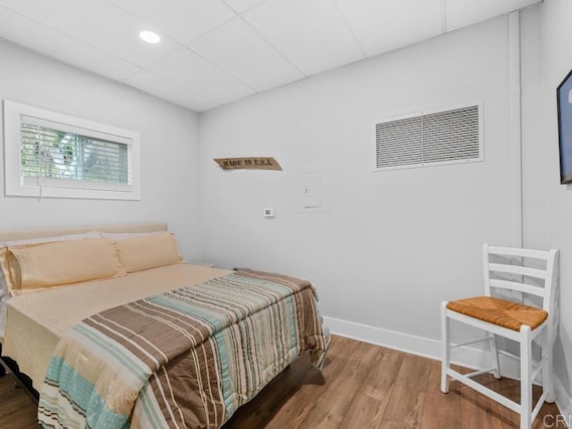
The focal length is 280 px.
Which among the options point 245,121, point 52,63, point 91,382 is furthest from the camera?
point 245,121

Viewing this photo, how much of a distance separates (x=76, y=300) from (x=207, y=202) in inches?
83.6

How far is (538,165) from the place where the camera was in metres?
1.92

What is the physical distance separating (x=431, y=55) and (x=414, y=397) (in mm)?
2534

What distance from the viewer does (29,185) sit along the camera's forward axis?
228 cm

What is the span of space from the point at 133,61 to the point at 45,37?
602 millimetres

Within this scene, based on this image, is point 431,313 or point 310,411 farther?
point 431,313

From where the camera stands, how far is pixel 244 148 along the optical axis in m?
3.34

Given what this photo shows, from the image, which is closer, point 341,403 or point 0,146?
point 341,403

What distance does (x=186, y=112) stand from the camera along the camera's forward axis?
11.8ft

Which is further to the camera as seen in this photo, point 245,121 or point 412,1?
point 245,121

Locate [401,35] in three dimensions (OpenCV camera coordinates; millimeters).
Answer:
(912, -1414, 2212)

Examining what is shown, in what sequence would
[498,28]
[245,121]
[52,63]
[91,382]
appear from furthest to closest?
[245,121] > [52,63] > [498,28] > [91,382]

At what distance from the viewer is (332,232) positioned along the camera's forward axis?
9.02 feet

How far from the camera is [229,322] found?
1.45 meters

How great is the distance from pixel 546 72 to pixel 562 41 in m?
0.29

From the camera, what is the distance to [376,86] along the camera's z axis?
2503 millimetres

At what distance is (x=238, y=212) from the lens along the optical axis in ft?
11.2

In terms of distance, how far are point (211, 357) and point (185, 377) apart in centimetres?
16

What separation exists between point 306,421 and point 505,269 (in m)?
1.61

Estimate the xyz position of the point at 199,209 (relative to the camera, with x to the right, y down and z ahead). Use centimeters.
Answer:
(-118, -7, 377)

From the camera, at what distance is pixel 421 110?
2.30 m

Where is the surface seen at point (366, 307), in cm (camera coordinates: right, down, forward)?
(74, 87, 259)
